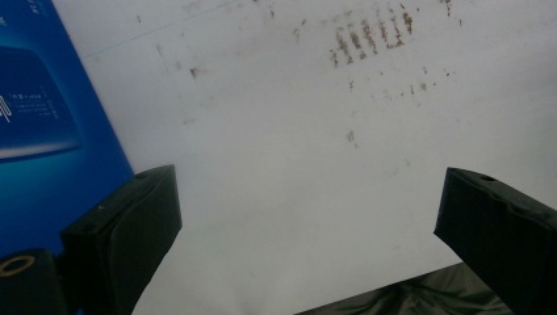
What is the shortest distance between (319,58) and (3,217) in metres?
0.22

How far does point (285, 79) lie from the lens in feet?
0.79

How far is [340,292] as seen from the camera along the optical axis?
292 millimetres

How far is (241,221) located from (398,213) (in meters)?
0.15

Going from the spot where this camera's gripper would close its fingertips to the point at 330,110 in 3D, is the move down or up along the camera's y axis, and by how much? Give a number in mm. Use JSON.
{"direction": "up", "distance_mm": 48}

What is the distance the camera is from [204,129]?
0.25 metres

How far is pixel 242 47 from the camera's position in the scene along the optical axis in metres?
0.23

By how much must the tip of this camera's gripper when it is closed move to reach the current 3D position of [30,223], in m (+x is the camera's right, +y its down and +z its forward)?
(-0.138, 0.027, 0.033)

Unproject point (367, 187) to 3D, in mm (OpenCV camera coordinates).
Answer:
(82, 27, 265)

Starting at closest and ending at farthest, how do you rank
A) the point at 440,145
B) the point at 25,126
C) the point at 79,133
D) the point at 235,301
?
the point at 25,126
the point at 79,133
the point at 440,145
the point at 235,301

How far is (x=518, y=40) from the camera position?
0.24 meters

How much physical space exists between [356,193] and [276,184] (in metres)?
0.07

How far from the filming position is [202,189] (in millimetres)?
260

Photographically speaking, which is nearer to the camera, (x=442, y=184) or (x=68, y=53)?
(x=68, y=53)

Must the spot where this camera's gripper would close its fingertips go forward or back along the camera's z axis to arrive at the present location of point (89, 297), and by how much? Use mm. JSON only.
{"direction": "back", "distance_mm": 52}

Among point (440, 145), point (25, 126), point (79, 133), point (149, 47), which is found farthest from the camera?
point (440, 145)

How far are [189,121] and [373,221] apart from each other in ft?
0.64

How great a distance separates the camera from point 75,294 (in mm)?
60

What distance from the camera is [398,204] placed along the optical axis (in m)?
0.27

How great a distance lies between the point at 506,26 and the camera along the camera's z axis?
23.5cm

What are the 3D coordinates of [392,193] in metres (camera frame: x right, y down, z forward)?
(0.107, 0.034, 0.268)

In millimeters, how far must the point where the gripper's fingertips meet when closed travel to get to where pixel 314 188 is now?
154

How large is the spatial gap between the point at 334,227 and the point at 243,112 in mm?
138

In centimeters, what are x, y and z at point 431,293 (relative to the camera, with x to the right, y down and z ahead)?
(23.6, 21.0, 43.7)

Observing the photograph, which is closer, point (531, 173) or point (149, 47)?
point (149, 47)

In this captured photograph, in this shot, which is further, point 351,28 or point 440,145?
point 440,145

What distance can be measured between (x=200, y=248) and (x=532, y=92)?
334mm
